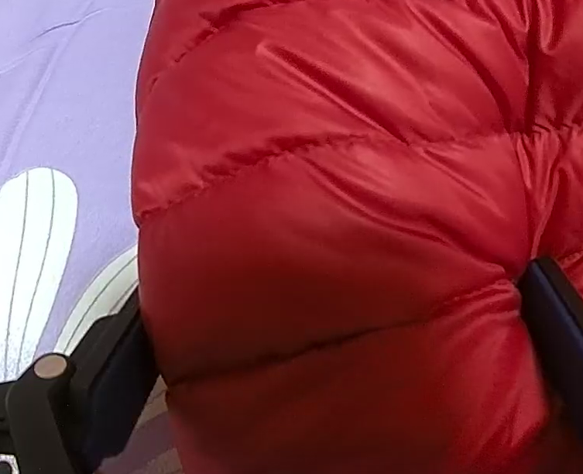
1. Check: the red quilted puffer jacket @ (432, 67) nearer than 6.3 cm to camera? (yes/no)
no
2. What's the range from the camera to the surface at (554, 417) (centimetres)? Tell me briefly.
Roughly 7.8 cm from the viewpoint.
3. Range to the surface at (461, 148) (centimetres)? Tell me briefly.
I'd say 8.2 cm.
4. If I'm looking through this camera, how far away is the surface at (405, 2) (centimetres)? Tell me briefly.
That's 8.1 cm.
